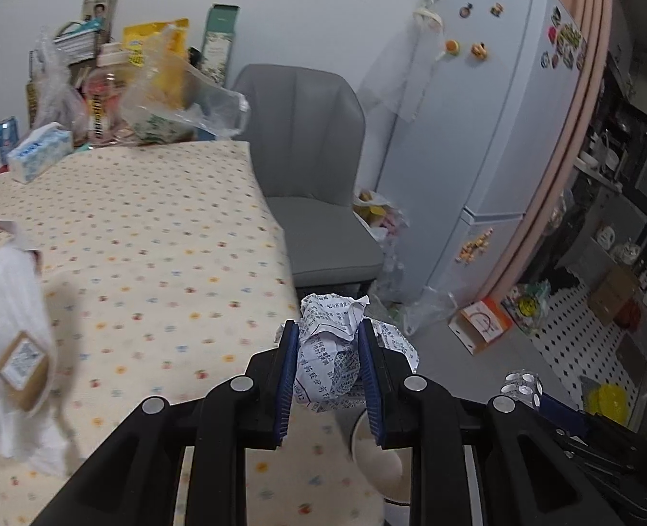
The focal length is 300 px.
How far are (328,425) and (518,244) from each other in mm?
1316

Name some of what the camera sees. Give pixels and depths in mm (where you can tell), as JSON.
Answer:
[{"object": "tissue pack", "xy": [41, 151]}, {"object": "fridge", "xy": [485, 115], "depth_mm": 758}, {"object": "bin", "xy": [377, 461], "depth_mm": 622}, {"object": "dotted tablecloth", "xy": [158, 235], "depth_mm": 300}, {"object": "small brown box", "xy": [21, 365]}]

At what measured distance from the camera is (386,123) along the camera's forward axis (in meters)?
1.157

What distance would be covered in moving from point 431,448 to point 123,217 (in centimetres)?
39.3

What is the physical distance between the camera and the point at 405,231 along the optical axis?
3.998ft

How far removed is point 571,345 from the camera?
1327mm

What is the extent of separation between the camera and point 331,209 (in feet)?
3.338

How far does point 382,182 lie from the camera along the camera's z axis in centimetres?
130.2

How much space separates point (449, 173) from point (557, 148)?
53.8cm

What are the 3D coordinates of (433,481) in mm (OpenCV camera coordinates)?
(22, 43, 44)

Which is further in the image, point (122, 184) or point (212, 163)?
point (212, 163)

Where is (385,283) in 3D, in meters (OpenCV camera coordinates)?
(0.254, 0.085, 1.202)

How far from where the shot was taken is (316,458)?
167 millimetres

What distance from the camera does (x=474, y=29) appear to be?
26.16 inches

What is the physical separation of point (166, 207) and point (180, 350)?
21.8cm

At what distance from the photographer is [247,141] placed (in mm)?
863

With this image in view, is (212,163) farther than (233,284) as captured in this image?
Yes

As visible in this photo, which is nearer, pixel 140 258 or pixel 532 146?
pixel 140 258
